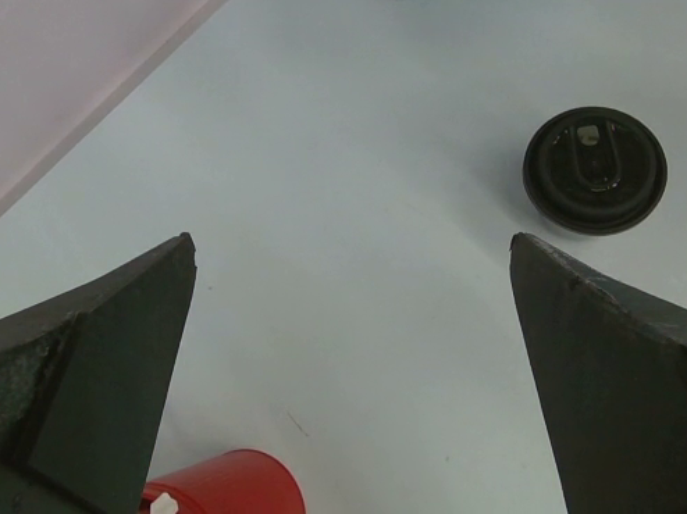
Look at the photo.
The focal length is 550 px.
Relative to the red cup, the round black sip lid is on the right in the image.
Toward the round black sip lid, the red cup must move in the image in this vertical direction: up.
